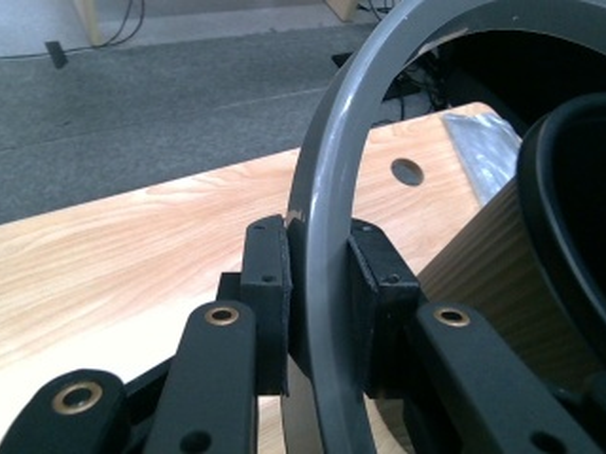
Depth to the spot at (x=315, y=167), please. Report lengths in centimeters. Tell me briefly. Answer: The range from the camera to the spot at (x=315, y=167) is 9.7 centimeters.
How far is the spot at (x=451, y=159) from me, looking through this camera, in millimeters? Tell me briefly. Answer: The z-distance from the camera to the spot at (x=451, y=159) is 624 millimeters.
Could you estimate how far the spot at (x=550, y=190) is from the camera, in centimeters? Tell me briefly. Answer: The spot at (x=550, y=190) appears at a camera distance of 20.8 centimeters.
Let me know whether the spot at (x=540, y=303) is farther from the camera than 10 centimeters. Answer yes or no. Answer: Yes
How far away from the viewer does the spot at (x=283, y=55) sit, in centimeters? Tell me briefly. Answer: The camera is separated from the spot at (x=283, y=55) by 173.9 centimeters.
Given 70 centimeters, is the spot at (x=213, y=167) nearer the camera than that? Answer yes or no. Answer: No
